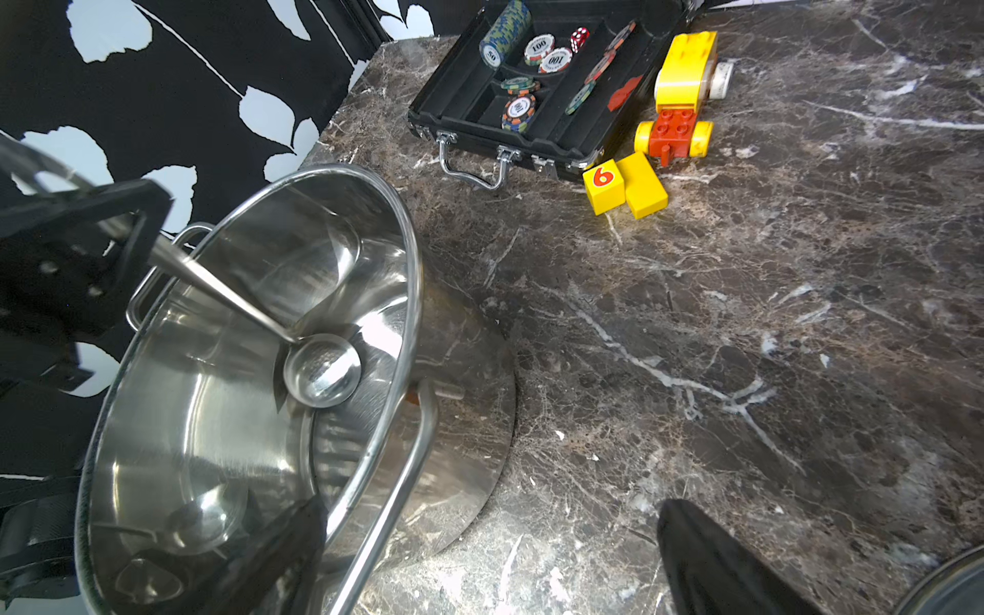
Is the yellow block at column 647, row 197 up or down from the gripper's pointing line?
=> Up.
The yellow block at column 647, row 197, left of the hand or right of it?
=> Right.
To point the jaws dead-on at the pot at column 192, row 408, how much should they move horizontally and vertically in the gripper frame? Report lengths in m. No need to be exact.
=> 0.24 m left and 0.10 m down.
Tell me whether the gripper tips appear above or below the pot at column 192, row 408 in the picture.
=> Below.
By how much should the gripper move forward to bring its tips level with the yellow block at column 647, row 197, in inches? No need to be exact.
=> 10 in.
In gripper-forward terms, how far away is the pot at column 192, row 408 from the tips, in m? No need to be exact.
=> 0.15 m.
